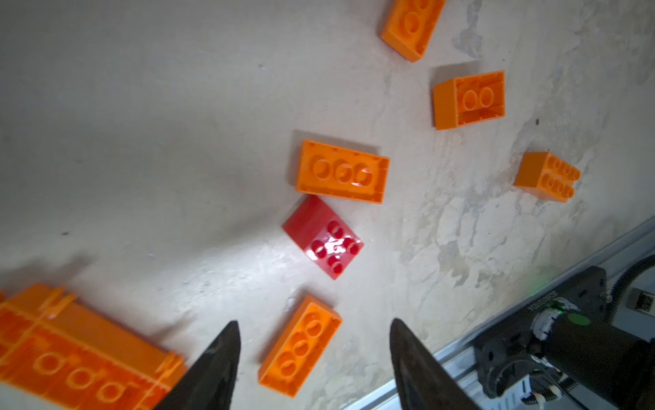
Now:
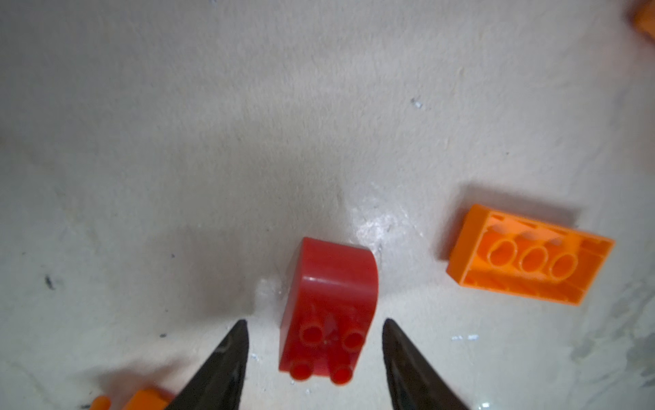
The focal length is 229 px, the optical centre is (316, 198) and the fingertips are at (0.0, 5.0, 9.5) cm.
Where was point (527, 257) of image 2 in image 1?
[340, 172]
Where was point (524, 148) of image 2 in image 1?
[337, 103]
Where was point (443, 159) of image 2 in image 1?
[285, 105]
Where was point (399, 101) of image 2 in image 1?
[251, 65]
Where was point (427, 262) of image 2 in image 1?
[285, 185]
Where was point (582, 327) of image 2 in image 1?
[402, 235]
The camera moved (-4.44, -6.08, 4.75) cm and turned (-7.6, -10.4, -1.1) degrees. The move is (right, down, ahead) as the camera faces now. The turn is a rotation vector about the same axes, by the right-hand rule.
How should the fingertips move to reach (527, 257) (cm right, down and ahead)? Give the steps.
Same point in image 1: (340, 172)
Lens distortion: small
With the camera's turn undone = (340, 172) rotated by (7.6, 10.4, 1.1) degrees = (385, 140)
Shift in x = 385 - 527 = -142 px
Pixels from centre = 385 - 316 = 69 px
Depth = (focal length × move right - pixels from centre × move ahead) / shift = (229 × (-4.44) - 69 × 4.75) / (-142) = (-1016.76 - 327.75) / (-142) = -1344.51 / (-142) = 9.5 cm
Right of the camera ≈ 8.8 cm
Down from the camera ≈ 2.3 cm
Offset = (right, down, depth) - fingertips = (8.8, 2.3, 9.5) - (0.0, 5.0, 9.5) = (8.8, -2.7, 0.0) cm
Between the fingers? no
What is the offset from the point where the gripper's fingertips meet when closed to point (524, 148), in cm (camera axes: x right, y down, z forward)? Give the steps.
Same point in image 1: (337, 103)
Lens distortion: small
With the camera's turn undone = (337, 103) rotated by (7.6, 10.4, 1.1) degrees = (386, 62)
Shift in x = 386 - 524 = -138 px
Pixels from centre = 386 - 316 = 70 px
Depth = (focal length × move right - pixels from centre × move ahead) / shift = (229 × (-4.44) - 70 × 4.75) / (-138) = (-1016.76 - 332.5) / (-138) = -1349.26 / (-138) = 9.8 cm
Right of the camera = (x - centre x) × depth / focal length = (524 - 316) × 9.8 / 229 = 8.9 cm
Down from the camera = (y - centre y) × depth / focal length = (148 - 198) × 9.8 / 229 = -2.1 cm
Offset = (right, down, depth) - fingertips = (8.9, -2.1, 9.8) - (0.0, 5.0, 9.5) = (8.9, -7.1, 0.3) cm
Between the fingers? no
